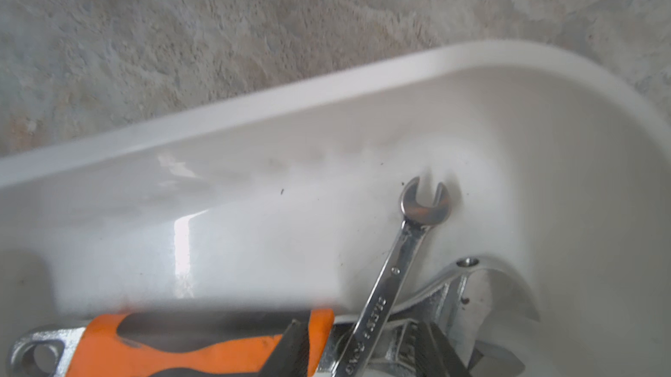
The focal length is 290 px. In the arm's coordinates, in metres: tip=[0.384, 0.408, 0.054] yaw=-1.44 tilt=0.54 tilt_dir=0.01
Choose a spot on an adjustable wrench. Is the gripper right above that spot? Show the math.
Adjustable wrench: pixel (194, 357)
Where the gripper would land: (362, 300)
Offset right in the image ~ -0.061 m
Offset up in the image ~ -0.013 m
Image right, in the arm's axes = (cos(yaw), sin(yaw)) = (cos(-1.44), sin(-1.44)) = (0.130, -0.991)
Image up, in the arm's axes = (-sin(yaw), cos(yaw)) = (0.991, 0.130)
Move = offset right * image right + offset up * image up = -0.061 * (0.130, -0.991) + (-0.013) * (0.991, 0.130) = (-0.021, 0.059) m
New position = tip + move = (0.384, 0.408) + (-0.021, 0.059) = (0.363, 0.467) m
Length of the move = sqrt((-0.021)**2 + 0.059**2) = 0.063 m
Lined up (within 0.02 m)? 0.063 >= 0.02, so no
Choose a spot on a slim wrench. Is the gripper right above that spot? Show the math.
Slim wrench: pixel (390, 277)
Where the gripper would land: (362, 300)
Offset right in the image ~ 0.011 m
Offset up in the image ~ 0.009 m
Image right, in the arm's axes = (cos(yaw), sin(yaw)) = (cos(-1.44), sin(-1.44)) = (0.130, -0.991)
Image up, in the arm's axes = (-sin(yaw), cos(yaw)) = (0.991, 0.130)
Move = offset right * image right + offset up * image up = 0.011 * (0.130, -0.991) + 0.009 * (0.991, 0.130) = (0.010, -0.010) m
New position = tip + move = (0.384, 0.408) + (0.010, -0.010) = (0.394, 0.398) m
Length of the move = sqrt(0.010**2 + (-0.010)**2) = 0.014 m
Lined up (within 0.02 m)? 0.014 < 0.02, so yes
